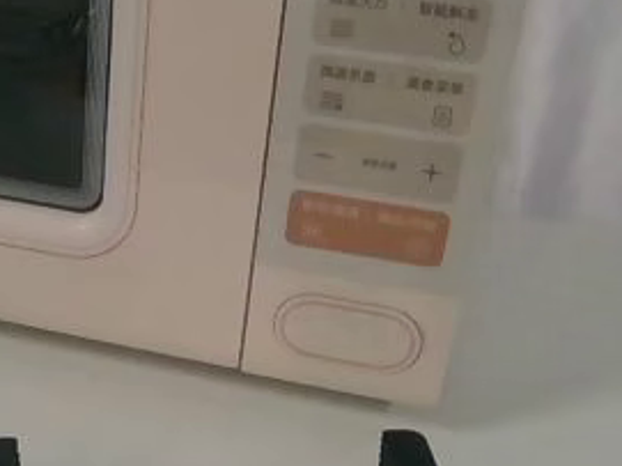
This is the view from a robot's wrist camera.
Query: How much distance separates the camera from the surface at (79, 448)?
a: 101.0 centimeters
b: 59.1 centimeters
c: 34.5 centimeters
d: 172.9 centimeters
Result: c
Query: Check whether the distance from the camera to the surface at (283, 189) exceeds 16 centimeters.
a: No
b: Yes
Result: b
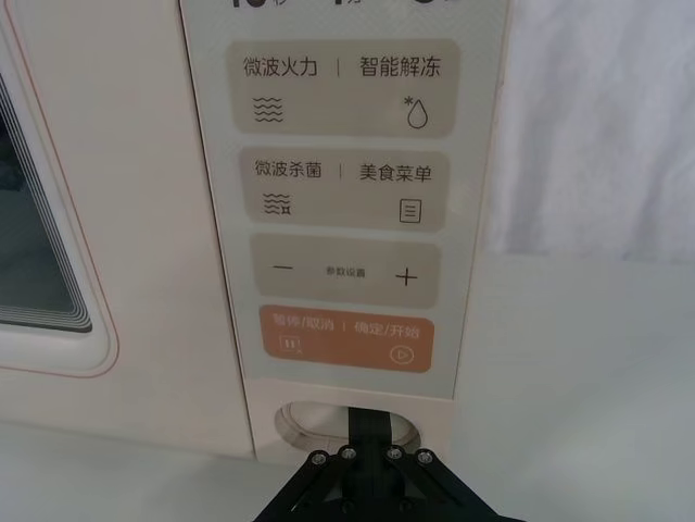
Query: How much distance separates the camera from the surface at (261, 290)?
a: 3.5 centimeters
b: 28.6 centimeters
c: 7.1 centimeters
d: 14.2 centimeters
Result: d
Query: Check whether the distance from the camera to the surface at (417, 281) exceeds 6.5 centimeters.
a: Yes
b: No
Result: a
